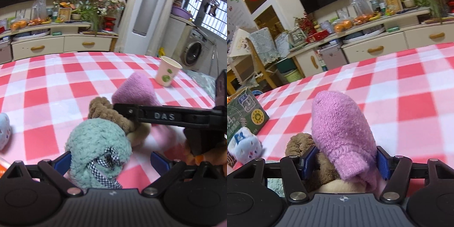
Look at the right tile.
The distance of the green carton seen at column 234, row 121 from pixel column 406, row 163 is about 335 millimetres.
In this photo, of the pink sock seen at column 341, row 130 and the green carton seen at column 234, row 121, the one closer to the camera is the pink sock.
The distance of the pink sock seen at column 341, row 130 from pixel column 426, row 63 is about 256 millimetres.
